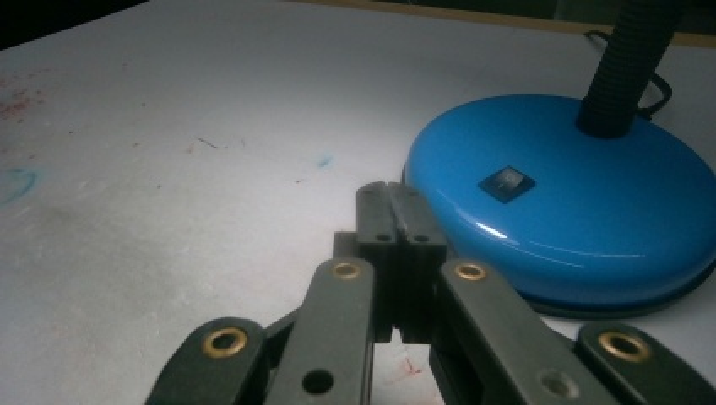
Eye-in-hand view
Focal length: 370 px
Give a pixel on the small black switch, and its distance along the optical axis in millimetres.

column 509, row 184, 160 mm

